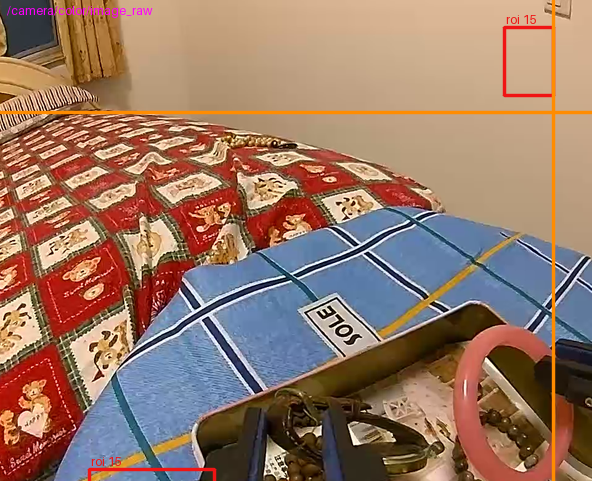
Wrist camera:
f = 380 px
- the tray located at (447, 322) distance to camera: 8.8 inches
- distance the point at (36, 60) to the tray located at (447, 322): 87.3 inches
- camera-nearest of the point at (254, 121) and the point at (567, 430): the point at (567, 430)
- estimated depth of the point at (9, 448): 7.3 inches
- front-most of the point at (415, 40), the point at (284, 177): the point at (284, 177)
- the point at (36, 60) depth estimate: 59.4 inches
